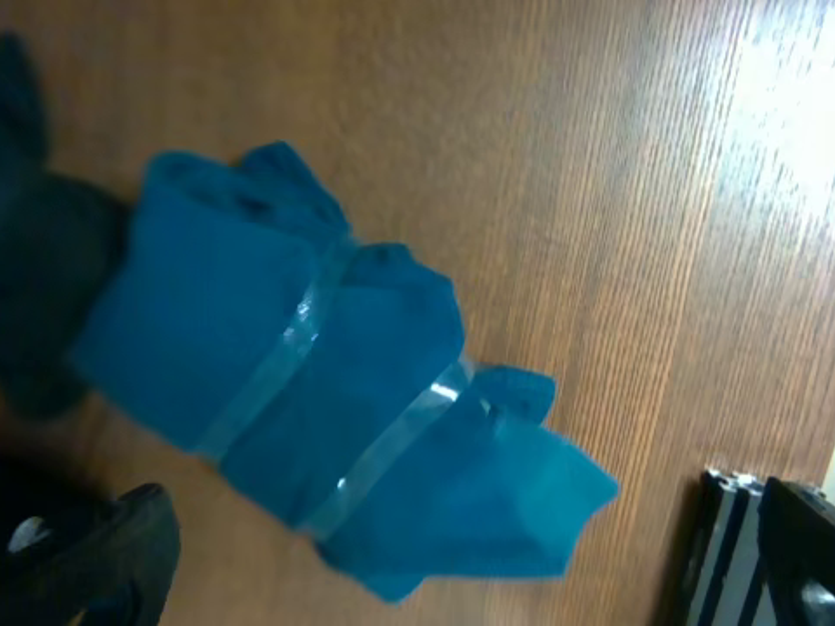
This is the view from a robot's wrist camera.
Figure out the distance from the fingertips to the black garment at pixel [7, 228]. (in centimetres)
28.6 cm
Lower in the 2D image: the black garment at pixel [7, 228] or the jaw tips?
the jaw tips
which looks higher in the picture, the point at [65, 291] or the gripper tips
the point at [65, 291]
